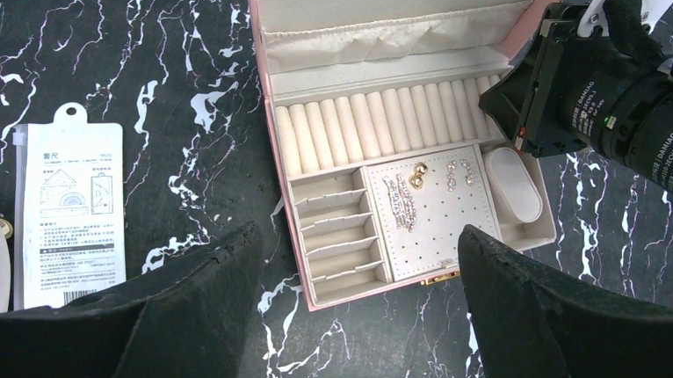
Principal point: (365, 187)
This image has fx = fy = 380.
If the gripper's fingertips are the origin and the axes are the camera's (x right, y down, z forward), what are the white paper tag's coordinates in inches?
(-9.9, -0.4, 7.0)
